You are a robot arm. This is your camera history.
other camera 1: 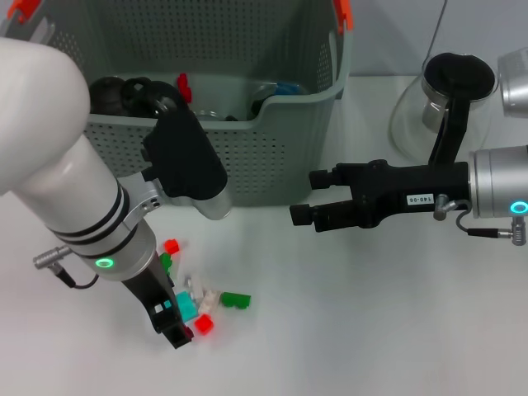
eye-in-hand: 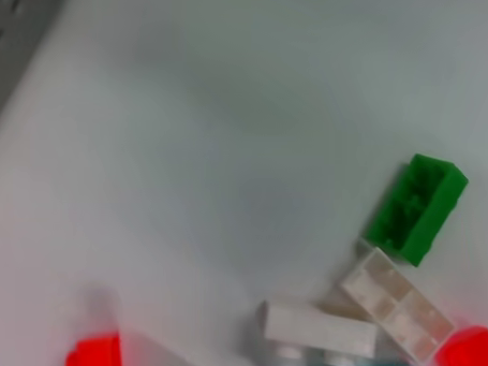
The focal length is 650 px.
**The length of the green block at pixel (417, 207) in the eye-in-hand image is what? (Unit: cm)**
3.2cm.

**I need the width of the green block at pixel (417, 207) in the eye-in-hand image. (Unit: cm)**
2.0cm.

